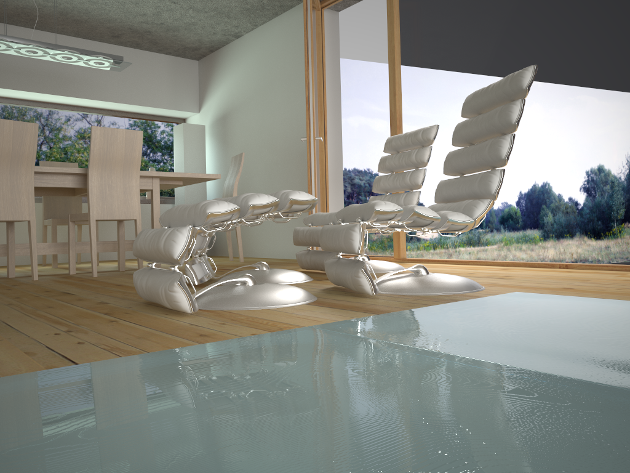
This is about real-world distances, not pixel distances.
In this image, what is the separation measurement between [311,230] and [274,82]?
259cm

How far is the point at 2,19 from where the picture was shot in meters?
5.42

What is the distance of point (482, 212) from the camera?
2.27 meters

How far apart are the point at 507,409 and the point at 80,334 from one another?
120cm

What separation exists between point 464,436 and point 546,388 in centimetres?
28

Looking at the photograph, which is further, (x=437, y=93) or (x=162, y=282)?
(x=437, y=93)

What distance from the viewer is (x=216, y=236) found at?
21.4 feet

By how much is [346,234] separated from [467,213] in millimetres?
543

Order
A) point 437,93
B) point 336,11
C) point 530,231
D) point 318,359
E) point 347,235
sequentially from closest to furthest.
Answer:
1. point 318,359
2. point 347,235
3. point 530,231
4. point 437,93
5. point 336,11

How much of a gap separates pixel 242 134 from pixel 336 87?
1.27 meters

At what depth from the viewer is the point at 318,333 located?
1463mm

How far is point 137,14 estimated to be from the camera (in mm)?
5382

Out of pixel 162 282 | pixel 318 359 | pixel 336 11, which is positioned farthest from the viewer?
pixel 336 11

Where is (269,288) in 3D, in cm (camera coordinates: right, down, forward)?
(-18, 26, 211)

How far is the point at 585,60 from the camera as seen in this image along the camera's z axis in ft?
10.8

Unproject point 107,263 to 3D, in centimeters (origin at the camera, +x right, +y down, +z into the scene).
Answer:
(-208, 43, 547)

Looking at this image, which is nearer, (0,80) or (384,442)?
(384,442)

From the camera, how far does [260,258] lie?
5692 mm

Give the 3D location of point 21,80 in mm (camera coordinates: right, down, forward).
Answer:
(-3020, -1435, 5606)

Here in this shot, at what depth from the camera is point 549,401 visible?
33.5 inches

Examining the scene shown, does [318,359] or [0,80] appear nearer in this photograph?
[318,359]

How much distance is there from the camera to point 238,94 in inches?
241

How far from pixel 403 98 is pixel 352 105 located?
1559 cm
